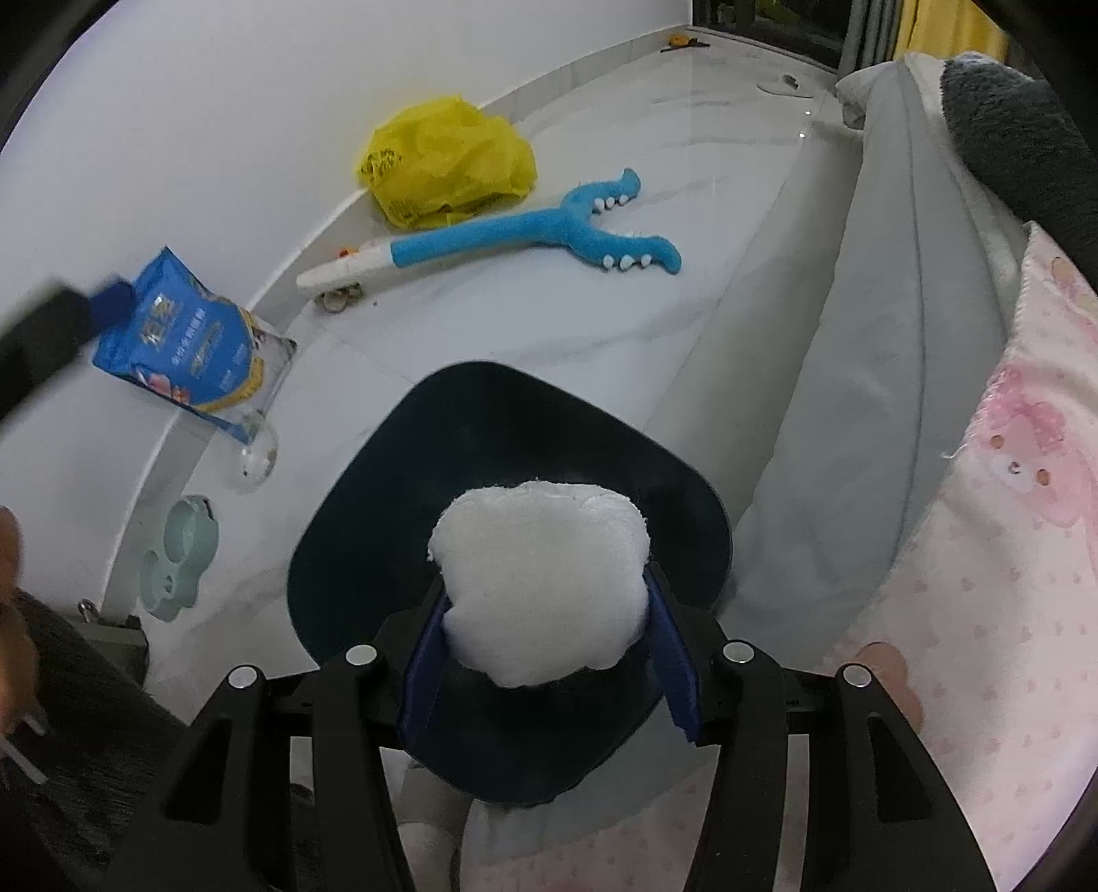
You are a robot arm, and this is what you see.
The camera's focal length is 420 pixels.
(1) Where along the depth axis is the dark bin, counting from the camera? I need it in inches.
Solution: Around 10.6 in.
(2) Where along the depth axis is the blue bag, counting from the camera? I need it in inches.
Solution: Around 18.7 in.
(3) Where along the depth axis is the white wad, counting from the camera? I need it in inches.
Solution: Around 3.7 in.
(4) How wide is the white wad from the gripper's point of view? I need it in inches.
Solution: About 2.0 in across.
